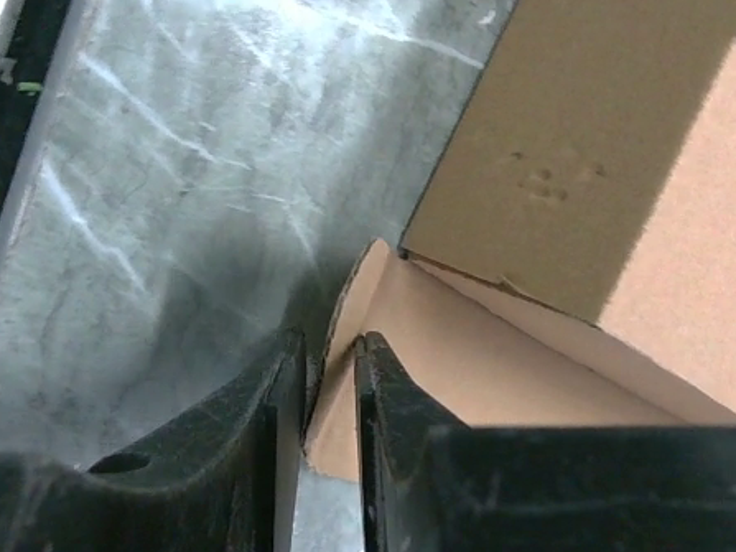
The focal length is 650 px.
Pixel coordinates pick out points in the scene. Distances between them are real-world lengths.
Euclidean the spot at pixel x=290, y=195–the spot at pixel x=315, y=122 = 17 millimeters
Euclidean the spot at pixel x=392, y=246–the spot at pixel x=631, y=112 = 65 millimeters
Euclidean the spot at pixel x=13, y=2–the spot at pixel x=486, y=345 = 144 millimeters
